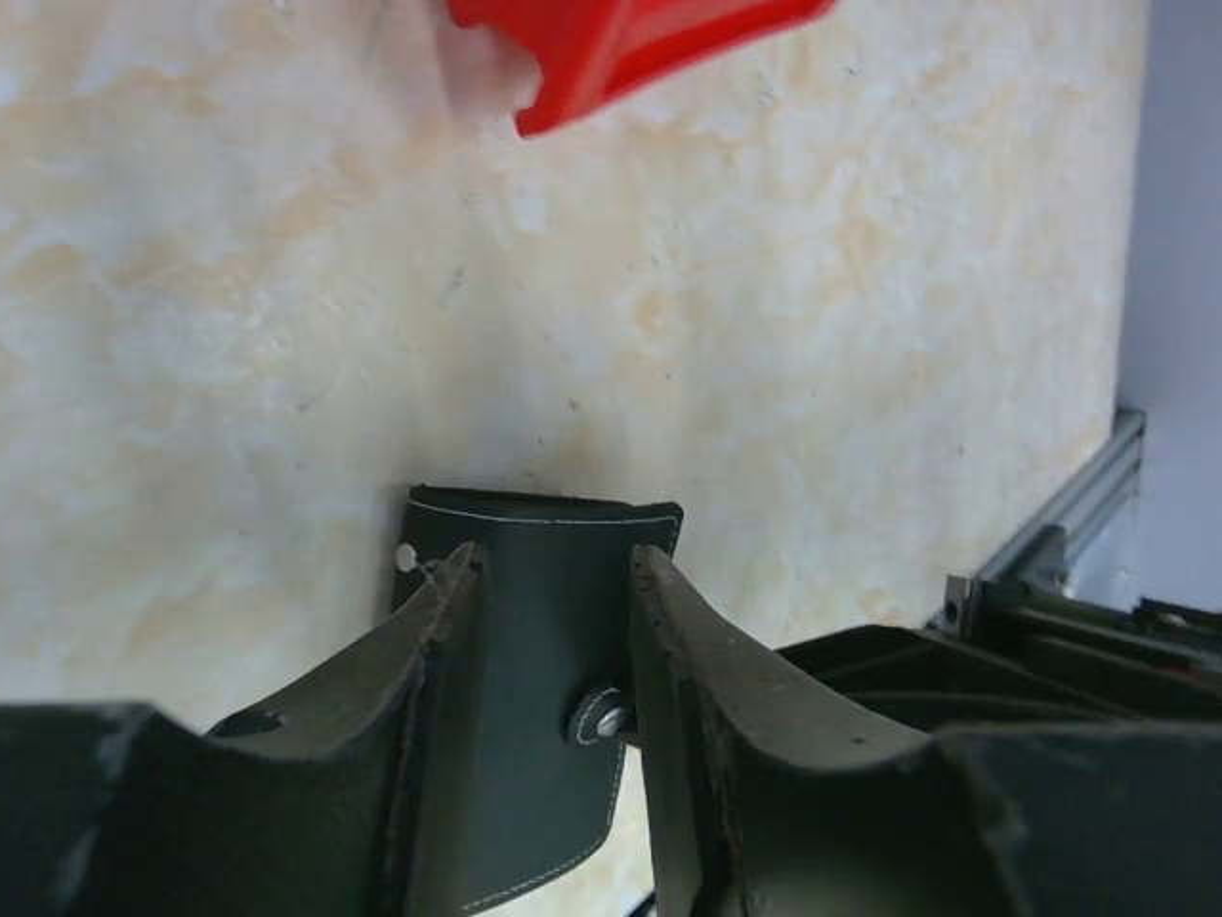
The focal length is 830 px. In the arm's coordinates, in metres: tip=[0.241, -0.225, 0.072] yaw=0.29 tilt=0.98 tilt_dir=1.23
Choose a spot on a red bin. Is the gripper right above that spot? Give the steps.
Red bin: at (602, 46)
Spot straight below the gripper: (397, 516)
Error right in the image ≈ 0.019 m
Error up in the image ≈ 0.096 m
Image right, in the arm's axes = (cos(yaw), sin(yaw)) = (cos(0.29), sin(0.29)) = (0.958, 0.286)
Image up, in the arm's axes = (-sin(yaw), cos(yaw)) = (-0.286, 0.958)
Move = error right * image right + error up * image up = 0.019 * (0.958, 0.286) + 0.096 * (-0.286, 0.958) = (-0.009, 0.097) m
Goal = tip + move = (0.241, -0.225) + (-0.009, 0.097) = (0.232, -0.128) m
Distance to move = sqrt((-0.009)^2 + 0.097^2) = 0.097 m
Lined up (within 0.02 m)? 0.097 >= 0.02, so no
